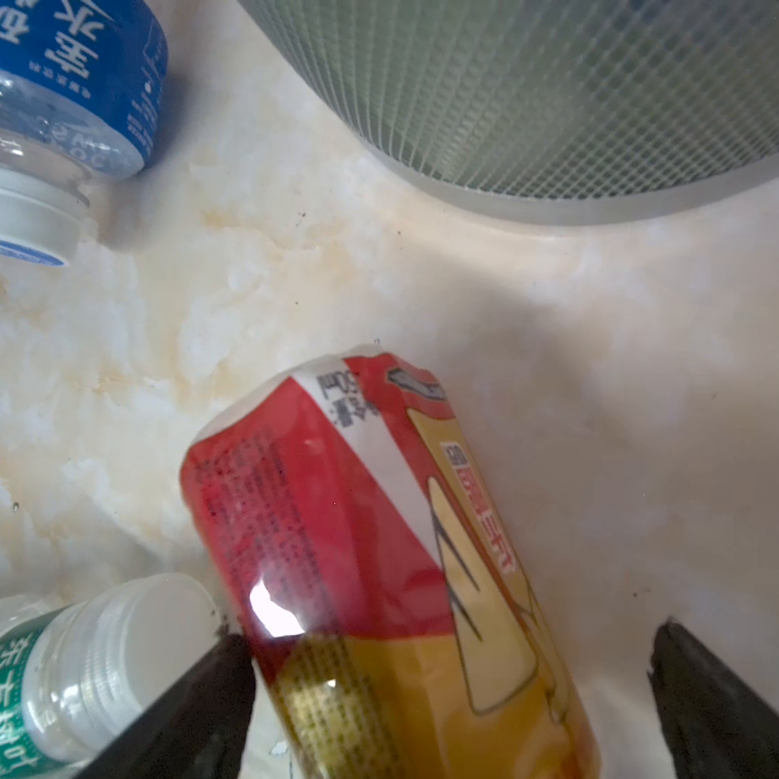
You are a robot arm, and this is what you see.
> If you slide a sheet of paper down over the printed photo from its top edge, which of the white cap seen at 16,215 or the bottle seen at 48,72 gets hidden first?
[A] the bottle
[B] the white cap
[A] the bottle
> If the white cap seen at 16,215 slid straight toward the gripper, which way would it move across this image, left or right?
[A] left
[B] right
[B] right
